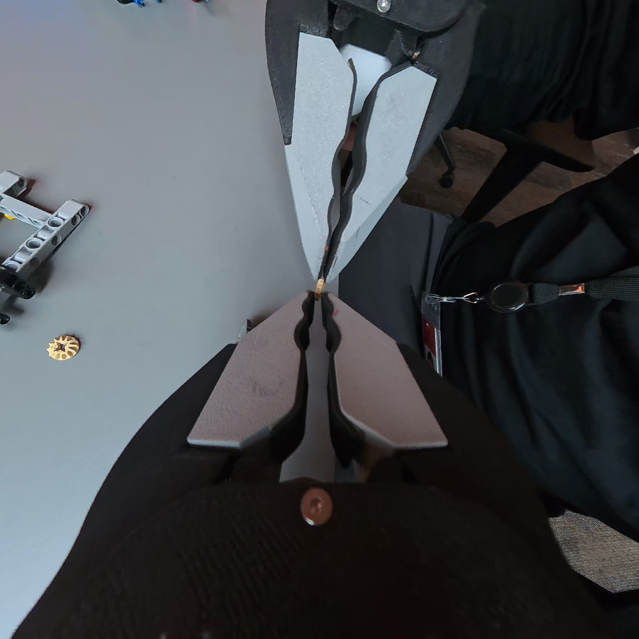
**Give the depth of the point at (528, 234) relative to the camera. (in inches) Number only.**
10.1

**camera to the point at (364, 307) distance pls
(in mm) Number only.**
330

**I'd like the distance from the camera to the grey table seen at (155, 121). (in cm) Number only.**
19.5

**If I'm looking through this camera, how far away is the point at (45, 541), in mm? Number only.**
119

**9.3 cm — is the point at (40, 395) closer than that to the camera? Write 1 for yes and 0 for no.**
0

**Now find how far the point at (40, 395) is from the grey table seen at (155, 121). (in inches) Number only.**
7.6

